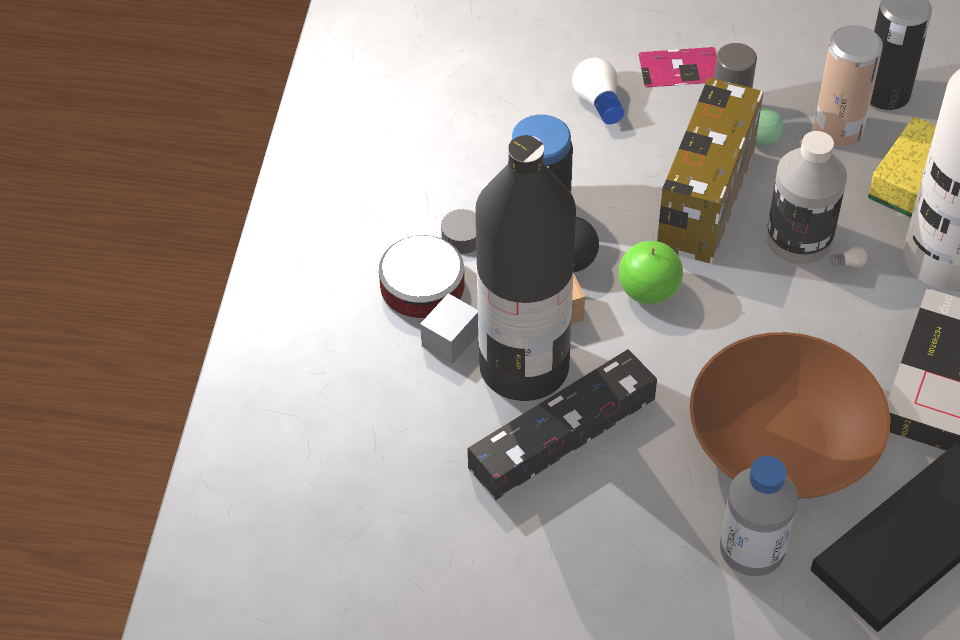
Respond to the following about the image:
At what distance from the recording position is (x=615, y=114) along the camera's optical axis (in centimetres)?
194.1

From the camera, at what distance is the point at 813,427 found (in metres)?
1.73

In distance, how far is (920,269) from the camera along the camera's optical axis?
1.82 meters

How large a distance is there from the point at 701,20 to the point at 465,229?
1.367 ft

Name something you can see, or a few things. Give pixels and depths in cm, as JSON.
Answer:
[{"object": "box", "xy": [898, 545], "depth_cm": 162.8}, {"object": "can", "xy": [848, 84], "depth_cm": 186.4}]

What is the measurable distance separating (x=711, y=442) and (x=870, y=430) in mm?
148

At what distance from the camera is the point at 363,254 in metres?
1.86

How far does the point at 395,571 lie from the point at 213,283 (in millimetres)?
1463

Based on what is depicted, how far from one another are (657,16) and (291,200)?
0.48 m

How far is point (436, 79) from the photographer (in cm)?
201.3

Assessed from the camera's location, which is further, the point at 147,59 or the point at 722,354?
the point at 147,59

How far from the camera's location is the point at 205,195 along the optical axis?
10.325 feet

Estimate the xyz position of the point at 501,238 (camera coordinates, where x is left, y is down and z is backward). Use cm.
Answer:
(-1.8, -7.0, -156.9)

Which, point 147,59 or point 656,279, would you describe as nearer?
point 656,279

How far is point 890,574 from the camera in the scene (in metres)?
1.61

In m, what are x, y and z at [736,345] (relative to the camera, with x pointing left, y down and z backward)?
(-0.243, 0.024, -1.731)

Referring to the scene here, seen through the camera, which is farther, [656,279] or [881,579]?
[656,279]

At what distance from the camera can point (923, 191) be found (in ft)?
5.79
